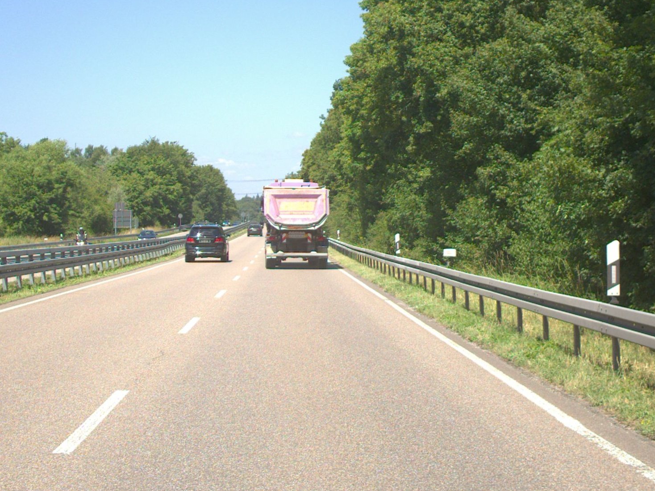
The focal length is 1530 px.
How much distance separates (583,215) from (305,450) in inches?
654

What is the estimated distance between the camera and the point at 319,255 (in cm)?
5866

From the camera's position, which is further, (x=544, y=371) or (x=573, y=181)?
(x=573, y=181)

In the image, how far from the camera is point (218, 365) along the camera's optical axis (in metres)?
16.9

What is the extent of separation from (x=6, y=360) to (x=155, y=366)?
1.81m

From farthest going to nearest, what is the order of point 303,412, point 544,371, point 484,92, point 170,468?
point 484,92
point 544,371
point 303,412
point 170,468

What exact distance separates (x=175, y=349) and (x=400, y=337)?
13.3 feet

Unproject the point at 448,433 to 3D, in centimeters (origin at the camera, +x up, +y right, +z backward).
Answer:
(-139, 90, -1143)

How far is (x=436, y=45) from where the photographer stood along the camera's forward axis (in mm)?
45857

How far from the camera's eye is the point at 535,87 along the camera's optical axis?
3675 cm

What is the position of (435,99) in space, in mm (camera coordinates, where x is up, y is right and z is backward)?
(4372, 3257, -46300)

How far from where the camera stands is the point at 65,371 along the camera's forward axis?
1581 cm

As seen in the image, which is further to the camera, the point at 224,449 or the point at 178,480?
the point at 224,449

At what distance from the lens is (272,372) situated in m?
16.1

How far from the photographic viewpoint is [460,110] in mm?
45643

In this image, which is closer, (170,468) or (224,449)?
(170,468)

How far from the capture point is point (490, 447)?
10.7m

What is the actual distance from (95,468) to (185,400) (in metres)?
3.88

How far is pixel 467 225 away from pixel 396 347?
31.6 metres

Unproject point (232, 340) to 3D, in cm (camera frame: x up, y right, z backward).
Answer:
(-128, -129, -2076)

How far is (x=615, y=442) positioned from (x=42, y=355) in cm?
874

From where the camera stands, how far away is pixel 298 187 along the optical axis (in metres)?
58.1

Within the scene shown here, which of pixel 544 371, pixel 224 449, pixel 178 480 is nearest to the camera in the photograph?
pixel 178 480
